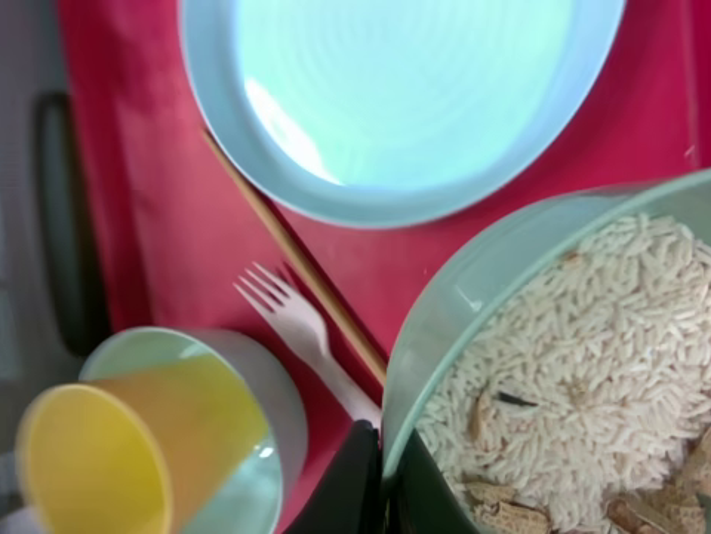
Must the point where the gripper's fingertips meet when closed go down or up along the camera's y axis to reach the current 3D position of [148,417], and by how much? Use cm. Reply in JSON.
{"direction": "down", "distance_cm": 2.0}

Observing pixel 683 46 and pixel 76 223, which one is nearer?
pixel 683 46

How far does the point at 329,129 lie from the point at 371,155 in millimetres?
23

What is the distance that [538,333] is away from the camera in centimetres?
11.9

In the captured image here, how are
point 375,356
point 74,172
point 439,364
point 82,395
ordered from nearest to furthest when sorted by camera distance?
point 439,364
point 82,395
point 375,356
point 74,172

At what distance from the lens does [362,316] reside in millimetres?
231

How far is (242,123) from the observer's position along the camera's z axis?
230 mm

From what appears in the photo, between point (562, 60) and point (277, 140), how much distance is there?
0.420ft

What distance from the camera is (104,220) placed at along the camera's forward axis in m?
0.271

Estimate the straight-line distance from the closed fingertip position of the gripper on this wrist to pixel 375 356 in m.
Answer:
0.134

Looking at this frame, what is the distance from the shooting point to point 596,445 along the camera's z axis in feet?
0.404

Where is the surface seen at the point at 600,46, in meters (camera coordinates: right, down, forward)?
(0.084, -0.075, 0.159)

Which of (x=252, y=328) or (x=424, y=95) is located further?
(x=252, y=328)

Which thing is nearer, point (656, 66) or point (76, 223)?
point (656, 66)

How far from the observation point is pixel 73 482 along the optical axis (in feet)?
0.699

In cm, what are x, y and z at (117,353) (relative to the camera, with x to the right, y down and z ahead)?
(-11.4, 4.2, 23.7)

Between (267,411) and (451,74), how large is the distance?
0.160 m

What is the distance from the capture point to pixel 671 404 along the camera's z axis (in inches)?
4.71

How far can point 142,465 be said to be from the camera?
23.3 cm

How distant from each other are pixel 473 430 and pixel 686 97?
0.146 metres

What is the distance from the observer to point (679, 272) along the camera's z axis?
0.373 ft

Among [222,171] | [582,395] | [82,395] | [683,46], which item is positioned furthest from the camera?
[222,171]

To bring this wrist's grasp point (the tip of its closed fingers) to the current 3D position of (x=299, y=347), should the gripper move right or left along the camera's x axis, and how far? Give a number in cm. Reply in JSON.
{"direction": "left", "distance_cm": 3.2}

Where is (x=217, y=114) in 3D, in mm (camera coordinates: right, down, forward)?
(-64, -71, 227)

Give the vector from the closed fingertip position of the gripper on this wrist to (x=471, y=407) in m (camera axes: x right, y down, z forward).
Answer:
(0.025, 0.001, 0.027)

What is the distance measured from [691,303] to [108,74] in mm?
291

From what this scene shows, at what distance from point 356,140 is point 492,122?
60mm
